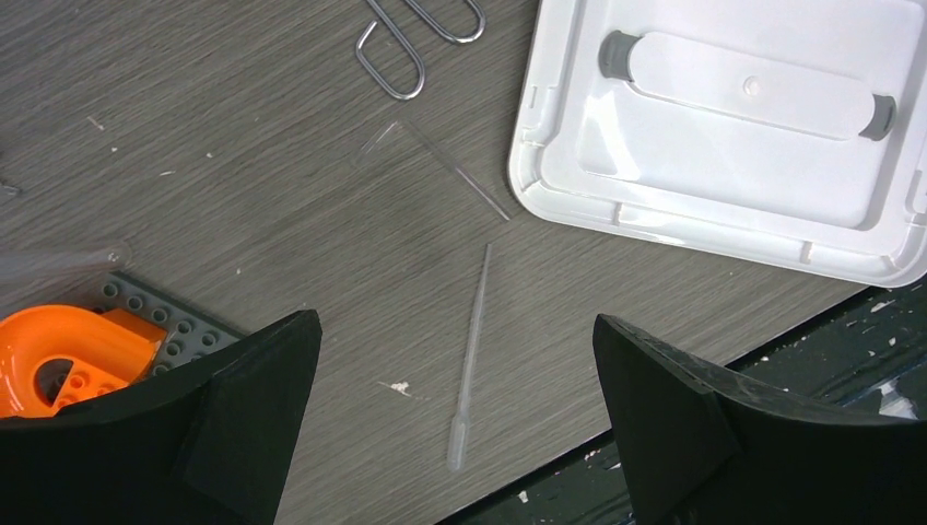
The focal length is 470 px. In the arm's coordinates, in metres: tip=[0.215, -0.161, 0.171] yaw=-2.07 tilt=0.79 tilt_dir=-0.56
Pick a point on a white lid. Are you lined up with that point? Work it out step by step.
White lid: at (700, 152)
Where the gripper would land if lowered straight down: (441, 271)
Offset right in the image: about 0.167 m
Offset up in the image: about 0.078 m
Image right, in the arm's axes = (cos(yaw), sin(yaw)) = (cos(-2.07), sin(-2.07)) = (-0.479, -0.878)
Image up, in the arm's axes = (-sin(yaw), cos(yaw)) = (0.878, -0.479)
Move = offset right * image right + offset up * image up = 0.167 * (-0.479, -0.878) + 0.078 * (0.878, -0.479) = (-0.012, -0.184) m
Goal = tip + move = (0.215, -0.161) + (-0.012, -0.184) = (0.203, -0.345) m
Distance to move = sqrt((-0.012)^2 + (-0.184)^2) = 0.184 m
Lined up (within 0.02 m)? 0.184 >= 0.02, so no
